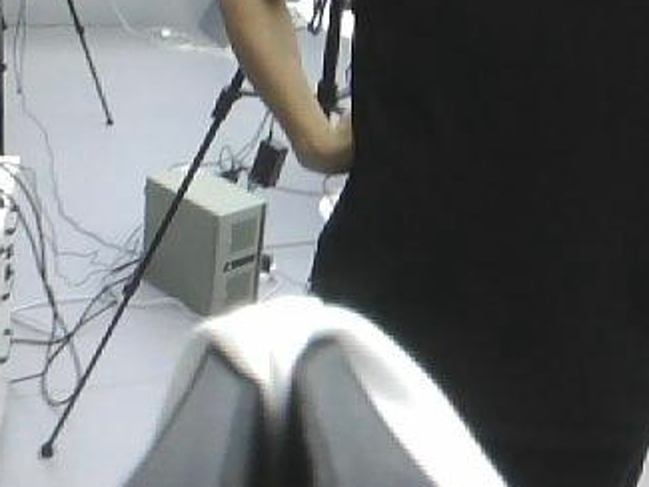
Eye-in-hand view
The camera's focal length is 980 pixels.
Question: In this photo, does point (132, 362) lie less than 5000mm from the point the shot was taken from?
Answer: Yes.

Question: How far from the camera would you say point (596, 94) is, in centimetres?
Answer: 93.1cm.

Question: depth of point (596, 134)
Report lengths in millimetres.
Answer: 946mm.

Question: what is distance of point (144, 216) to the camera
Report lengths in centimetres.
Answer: 294.3cm.

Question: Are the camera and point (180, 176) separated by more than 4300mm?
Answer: No.

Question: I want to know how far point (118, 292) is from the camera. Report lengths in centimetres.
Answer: 279.0cm.

